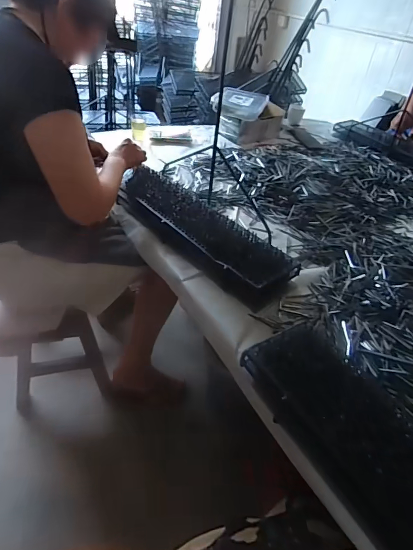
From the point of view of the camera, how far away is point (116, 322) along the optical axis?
4.245 feet

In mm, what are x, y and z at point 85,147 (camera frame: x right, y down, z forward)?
(-251, -270, 724)

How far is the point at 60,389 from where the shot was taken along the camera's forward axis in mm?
1099

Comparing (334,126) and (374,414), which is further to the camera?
(334,126)

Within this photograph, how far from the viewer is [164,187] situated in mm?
942

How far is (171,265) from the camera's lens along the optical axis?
0.853 meters

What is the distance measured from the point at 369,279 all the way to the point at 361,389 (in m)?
0.352

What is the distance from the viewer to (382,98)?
2.172 meters

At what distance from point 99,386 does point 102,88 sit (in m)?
1.431

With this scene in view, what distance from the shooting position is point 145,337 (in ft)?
3.510

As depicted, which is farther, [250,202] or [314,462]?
[250,202]

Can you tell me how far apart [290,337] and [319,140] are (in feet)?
4.095

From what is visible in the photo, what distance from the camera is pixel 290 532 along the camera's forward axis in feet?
1.772

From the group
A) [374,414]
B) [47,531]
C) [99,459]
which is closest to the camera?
[374,414]

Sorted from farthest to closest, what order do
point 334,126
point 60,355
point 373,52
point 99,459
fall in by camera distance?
point 373,52, point 334,126, point 60,355, point 99,459

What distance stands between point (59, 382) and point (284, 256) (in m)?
0.770

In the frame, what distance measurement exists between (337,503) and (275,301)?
0.354 metres

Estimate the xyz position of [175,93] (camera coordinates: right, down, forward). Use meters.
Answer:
(-0.154, -0.907, 1.683)

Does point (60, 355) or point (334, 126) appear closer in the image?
point (60, 355)

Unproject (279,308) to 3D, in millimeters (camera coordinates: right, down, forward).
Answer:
(152, 63, 765)

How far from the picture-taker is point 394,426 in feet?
1.710

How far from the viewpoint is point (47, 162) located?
0.702 metres

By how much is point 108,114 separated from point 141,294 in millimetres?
1085
